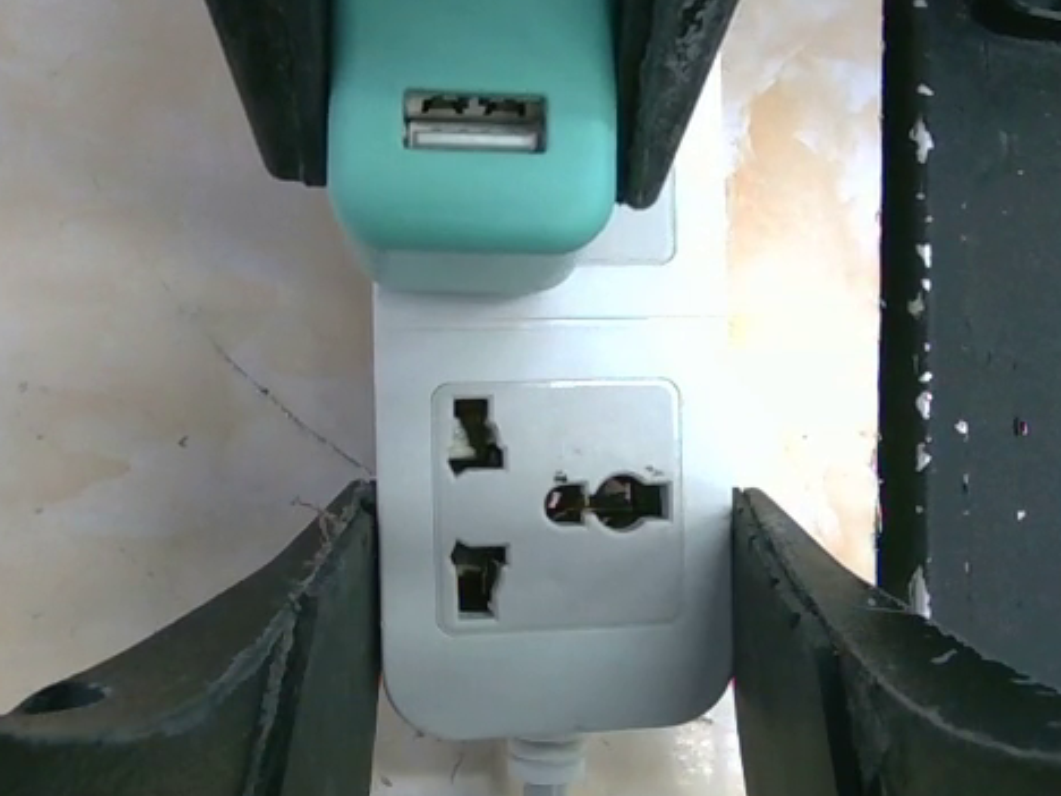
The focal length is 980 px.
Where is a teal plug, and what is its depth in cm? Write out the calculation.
Location: (477, 112)
Edge pixels: (335, 66), (614, 68)
Span in pixels = sqrt((614 - 335)^2 + (68 - 66)^2) = 279 px
Actual span: about 2.4 cm
Distance = focal length * actual span / span in pixels = 980 * 2.4 / 279 = 8.4 cm
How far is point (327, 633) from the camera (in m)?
0.102
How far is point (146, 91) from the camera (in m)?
0.172
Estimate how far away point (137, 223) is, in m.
0.166
